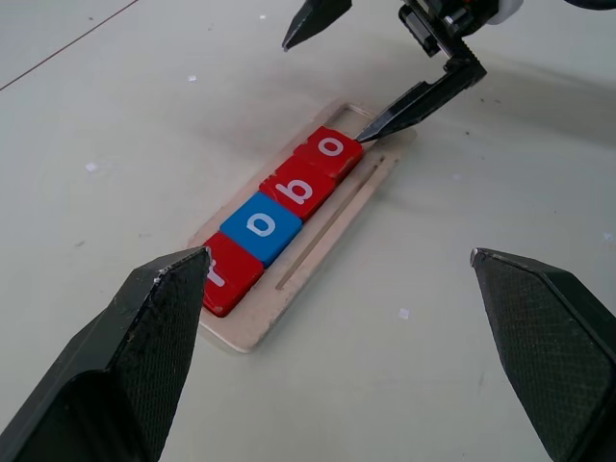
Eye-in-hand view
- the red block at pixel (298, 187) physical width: 1.3 in
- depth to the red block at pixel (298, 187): 8.3 in
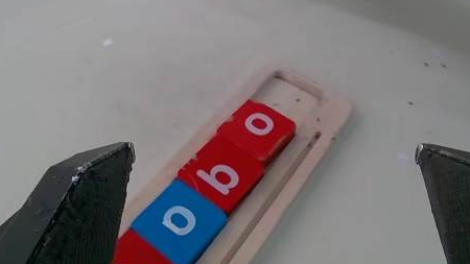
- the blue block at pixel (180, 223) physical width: 1.3 in
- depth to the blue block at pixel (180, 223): 7.3 in
